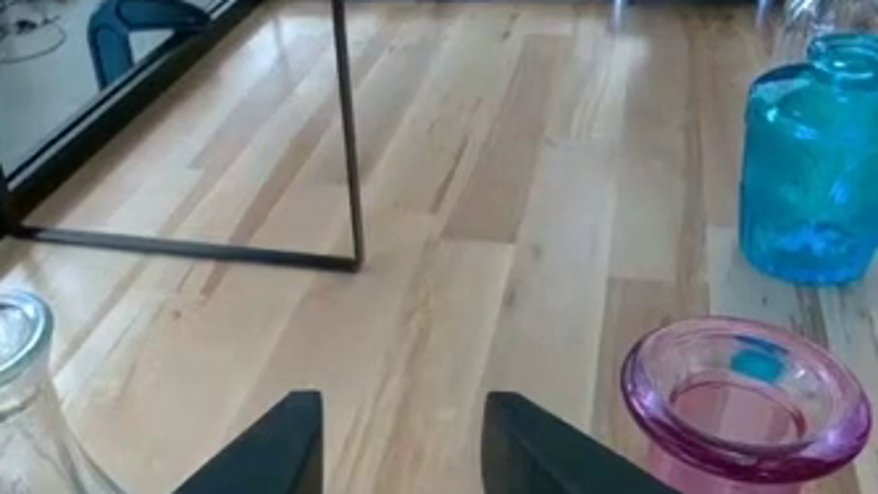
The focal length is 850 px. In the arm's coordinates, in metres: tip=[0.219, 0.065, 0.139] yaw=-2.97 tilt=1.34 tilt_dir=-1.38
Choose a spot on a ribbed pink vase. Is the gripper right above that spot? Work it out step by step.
Ribbed pink vase: at (742, 398)
Going straight down, the gripper lands: below the picture
Error right in the picture ≈ 0.051 m
Error up in the picture ≈ 0.018 m
Picture right, in the arm's axes = (cos(yaw), sin(yaw)) = (cos(-2.97), sin(-2.97)) = (-0.985, -0.171)
Picture up, in the arm's axes = (-sin(yaw), cos(yaw)) = (0.171, -0.985)
Move = error right · picture right + error up · picture up = 0.051 · (-0.985, -0.171) + 0.018 · (0.171, -0.985) = (-0.047, -0.026) m
Goal = tip + move = (0.219, 0.065) + (-0.047, -0.026) = (0.172, 0.039) m
Length of the move = √((-0.047)² + (-0.026)²) = 0.054 m
Lined up (within 0.02 m)? 0.054 ≥ 0.02, so no
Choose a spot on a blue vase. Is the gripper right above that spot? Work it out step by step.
Blue vase: at (842, 116)
Going straight down, the gripper lands: below the picture
Error right in the picture ≈ 0.182 m
Error up in the picture ≈ 0.231 m
Picture right, in the arm's axes = (cos(yaw), sin(yaw)) = (cos(-2.97), sin(-2.97)) = (-0.985, -0.171)
Picture up, in the arm's axes = (-sin(yaw), cos(yaw)) = (0.171, -0.985)
Move = error right · picture right + error up · picture up = 0.182 · (-0.985, -0.171) + 0.231 · (0.171, -0.985) = (-0.140, -0.259) m
Goal = tip + move = (0.219, 0.065) + (-0.140, -0.259) = (0.079, -0.194) m
Length of the move = √((-0.140)² + (-0.259)²) = 0.294 m
Lined up (within 0.02 m)? 0.294 ≥ 0.02, so no
